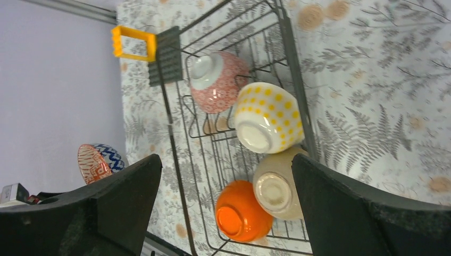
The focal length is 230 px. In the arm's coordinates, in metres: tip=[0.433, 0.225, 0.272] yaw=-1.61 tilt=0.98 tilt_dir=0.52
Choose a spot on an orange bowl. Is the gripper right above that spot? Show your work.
Orange bowl: pixel (243, 220)
Spot straight below the gripper: (334, 130)
Error right in the picture ≈ -0.119 m
Error up in the picture ≈ -0.151 m
Picture right, in the arm's axes = (cos(yaw), sin(yaw)) = (cos(-1.61), sin(-1.61)) = (-0.039, -0.999)
Picture up, in the arm's axes = (-sin(yaw), cos(yaw)) = (0.999, -0.039)
Move = error right * picture right + error up * picture up = -0.119 * (-0.039, -0.999) + (-0.151) * (0.999, -0.039) = (-0.146, 0.125) m
Target = tip + move = (0.433, 0.225) + (-0.146, 0.125) = (0.287, 0.350) m
Length of the move = sqrt((-0.146)^2 + 0.125^2) = 0.192 m
Lined up (within 0.02 m)? 0.192 >= 0.02, so no
